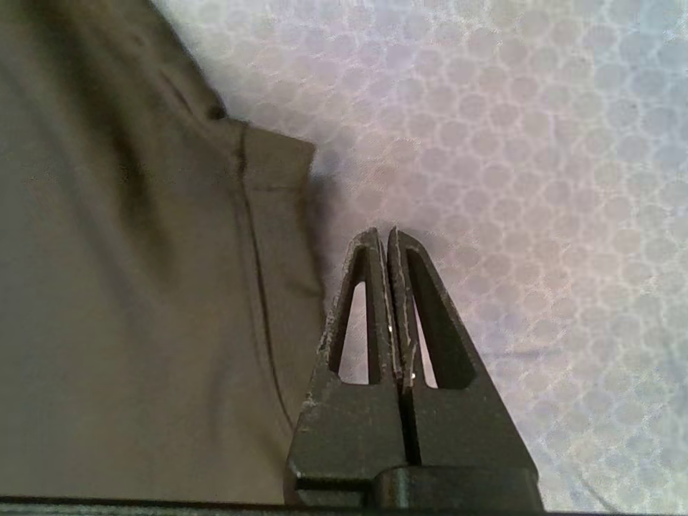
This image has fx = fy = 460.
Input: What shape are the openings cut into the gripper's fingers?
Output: They are narrow, roughly triangular slots that taper toward the fingertips.
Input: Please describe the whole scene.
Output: A dark gripper with closed, tapered fingers points toward a pale surface covered in a pattern of rounded spots. A dark brownish or olive piece of fabric with a stitched edge lies along the left side.
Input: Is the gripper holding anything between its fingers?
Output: No, its fingers are closed together with nothing visible between them.
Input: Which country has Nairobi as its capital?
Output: Kenya
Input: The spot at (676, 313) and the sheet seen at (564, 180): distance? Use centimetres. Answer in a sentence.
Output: In the real scene, the spot at (676, 313) and the sheet seen at (564, 180) are separated by 5cm, point to point.
